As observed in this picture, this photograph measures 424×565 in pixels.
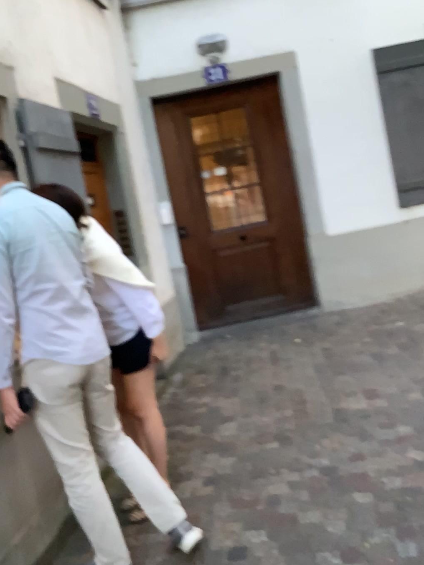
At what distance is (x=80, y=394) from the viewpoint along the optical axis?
96.1 inches

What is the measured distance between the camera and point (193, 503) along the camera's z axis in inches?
121

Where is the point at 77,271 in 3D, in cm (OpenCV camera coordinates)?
(-49, -4, 245)

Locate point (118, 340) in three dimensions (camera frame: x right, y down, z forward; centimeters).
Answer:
(-42, 26, 301)

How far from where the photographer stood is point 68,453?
241 cm

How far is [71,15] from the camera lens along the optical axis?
4205 mm

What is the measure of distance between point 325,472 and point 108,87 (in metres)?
2.94

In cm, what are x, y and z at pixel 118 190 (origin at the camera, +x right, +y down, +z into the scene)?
(-67, -66, 478)

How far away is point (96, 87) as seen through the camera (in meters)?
4.32

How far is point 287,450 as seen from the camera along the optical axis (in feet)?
11.3

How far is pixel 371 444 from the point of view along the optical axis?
10.7 feet

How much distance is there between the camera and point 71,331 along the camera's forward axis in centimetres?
239

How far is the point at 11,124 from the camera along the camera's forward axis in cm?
321

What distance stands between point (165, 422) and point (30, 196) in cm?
213

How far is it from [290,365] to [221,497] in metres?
1.82
